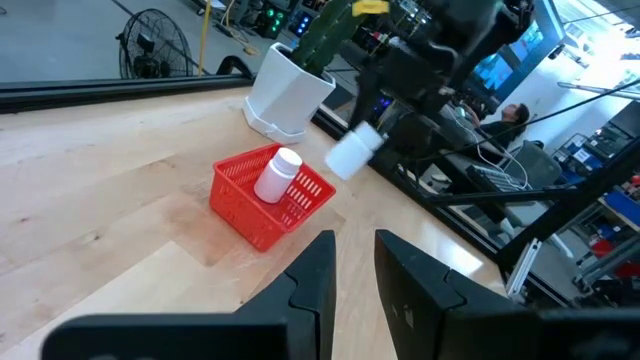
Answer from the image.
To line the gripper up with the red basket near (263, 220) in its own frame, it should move 3.0 inches to the left and 4.0 inches down.
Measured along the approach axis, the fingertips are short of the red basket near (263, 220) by 8.6 inches.
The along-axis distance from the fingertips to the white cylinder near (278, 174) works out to 11.8 inches.
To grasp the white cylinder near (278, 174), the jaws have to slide left.
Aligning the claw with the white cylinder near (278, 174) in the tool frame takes 2.7 inches to the left and 3.0 inches down.
